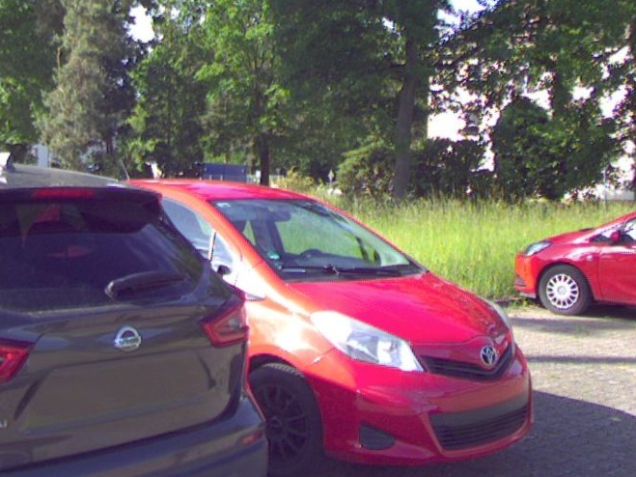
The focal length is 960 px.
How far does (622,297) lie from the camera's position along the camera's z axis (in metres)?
12.0

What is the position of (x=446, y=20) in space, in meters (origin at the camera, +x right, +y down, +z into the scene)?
(4.34, -7.37, 34.58)

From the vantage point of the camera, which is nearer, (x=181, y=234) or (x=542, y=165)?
(x=181, y=234)

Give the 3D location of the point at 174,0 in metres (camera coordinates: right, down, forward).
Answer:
(-8.42, -13.42, 55.12)

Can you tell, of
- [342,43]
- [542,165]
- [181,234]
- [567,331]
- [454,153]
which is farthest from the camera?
[542,165]

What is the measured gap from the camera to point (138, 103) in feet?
187

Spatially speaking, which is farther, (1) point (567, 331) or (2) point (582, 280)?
(2) point (582, 280)

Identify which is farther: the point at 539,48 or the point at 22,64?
the point at 539,48

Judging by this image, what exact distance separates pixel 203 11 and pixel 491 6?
28.7 metres

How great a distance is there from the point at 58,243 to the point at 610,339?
7.84m

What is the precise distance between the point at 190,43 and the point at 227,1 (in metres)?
5.89

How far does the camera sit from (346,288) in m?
5.25

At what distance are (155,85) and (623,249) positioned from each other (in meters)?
46.6

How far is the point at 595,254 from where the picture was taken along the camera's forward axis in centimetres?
1212

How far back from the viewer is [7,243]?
137 inches

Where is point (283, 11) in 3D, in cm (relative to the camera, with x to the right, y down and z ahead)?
(-123, -740, 3238)

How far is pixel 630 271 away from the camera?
38.9 feet

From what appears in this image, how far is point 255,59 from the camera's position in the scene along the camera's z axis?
2377 inches

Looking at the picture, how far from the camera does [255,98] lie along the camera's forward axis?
5742 cm

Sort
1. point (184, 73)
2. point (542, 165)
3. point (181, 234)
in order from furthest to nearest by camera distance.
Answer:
point (542, 165) > point (184, 73) > point (181, 234)

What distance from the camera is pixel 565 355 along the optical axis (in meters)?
9.32

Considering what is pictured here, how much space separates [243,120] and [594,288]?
153 feet

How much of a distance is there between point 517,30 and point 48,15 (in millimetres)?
16474
